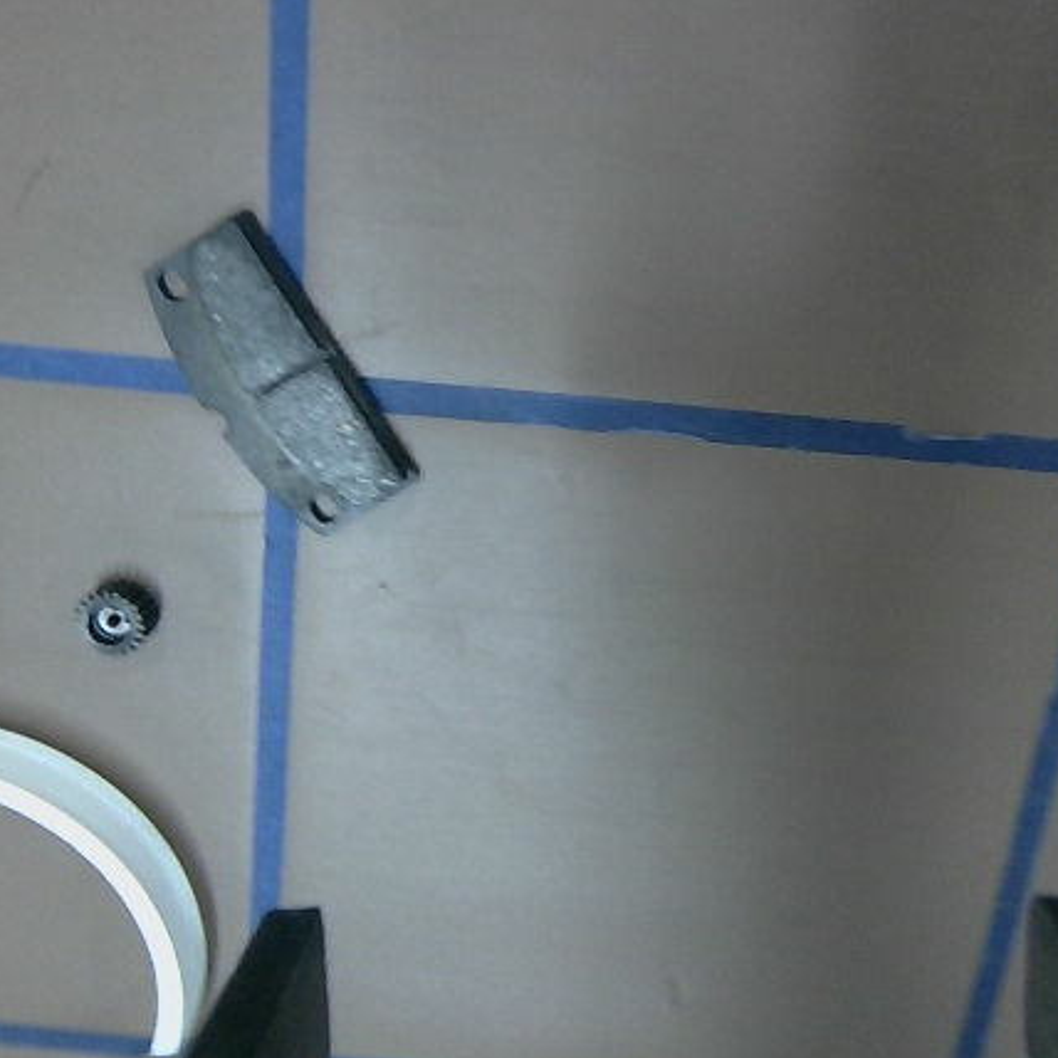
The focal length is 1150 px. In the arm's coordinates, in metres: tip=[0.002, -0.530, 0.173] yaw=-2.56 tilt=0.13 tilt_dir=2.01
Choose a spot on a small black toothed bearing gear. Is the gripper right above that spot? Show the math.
Small black toothed bearing gear: pixel (119, 614)
Where the gripper would land: (636, 559)
Gap right in the picture ≈ -0.154 m
Gap up in the picture ≈ -0.012 m
Picture right, in the arm's axes = (cos(yaw), sin(yaw)) = (cos(-2.56), sin(-2.56)) = (-0.836, -0.549)
Picture up, in the arm's axes = (-sin(yaw), cos(yaw)) = (0.549, -0.836)
Move = gap right · picture right + gap up · picture up = -0.154 · (-0.836, -0.549) + (-0.012) · (0.549, -0.836) = (0.122, 0.095) m
New position = tip + move = (0.002, -0.530) + (0.122, 0.095) = (0.124, -0.435) m
Length of the move = √(0.122² + 0.095²) = 0.155 m
Lined up (within 0.02 m)? 0.155 ≥ 0.02, so no
